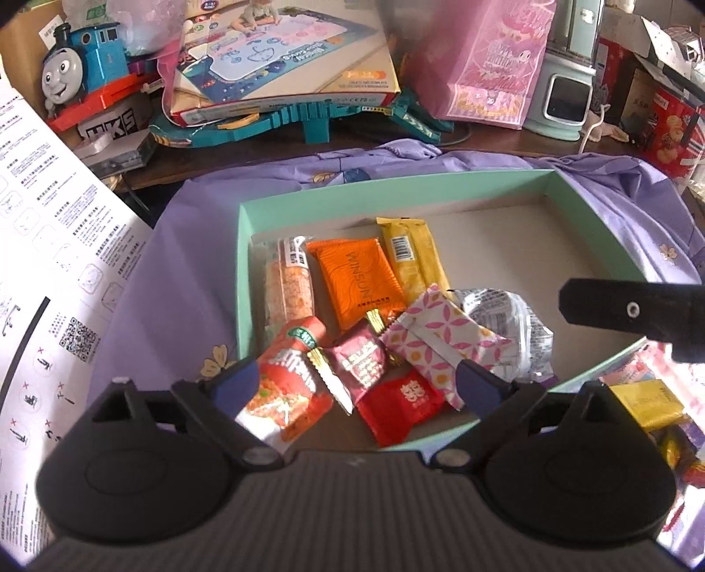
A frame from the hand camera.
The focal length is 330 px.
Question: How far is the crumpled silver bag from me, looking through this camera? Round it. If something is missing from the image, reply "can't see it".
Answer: about 24 centimetres

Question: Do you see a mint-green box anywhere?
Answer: yes

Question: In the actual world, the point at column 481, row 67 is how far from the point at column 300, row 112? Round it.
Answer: about 28 centimetres

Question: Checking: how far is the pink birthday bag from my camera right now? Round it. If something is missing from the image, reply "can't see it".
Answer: about 38 centimetres

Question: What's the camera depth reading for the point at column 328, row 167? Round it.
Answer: about 41 centimetres

